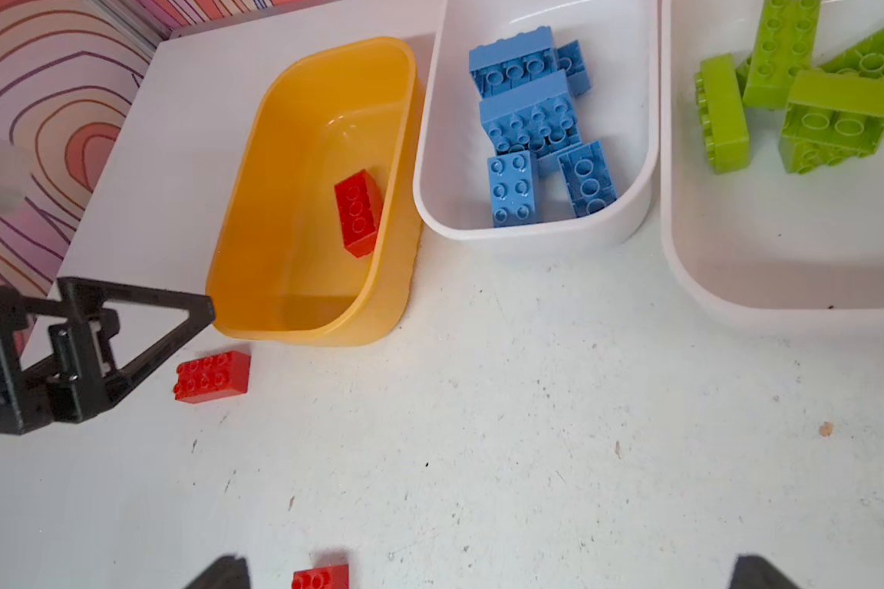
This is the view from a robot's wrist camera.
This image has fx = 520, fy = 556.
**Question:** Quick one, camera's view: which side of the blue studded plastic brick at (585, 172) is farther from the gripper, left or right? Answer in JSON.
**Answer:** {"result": "right"}

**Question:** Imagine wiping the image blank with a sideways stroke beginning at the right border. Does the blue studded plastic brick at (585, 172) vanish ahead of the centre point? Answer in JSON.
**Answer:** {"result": "yes"}

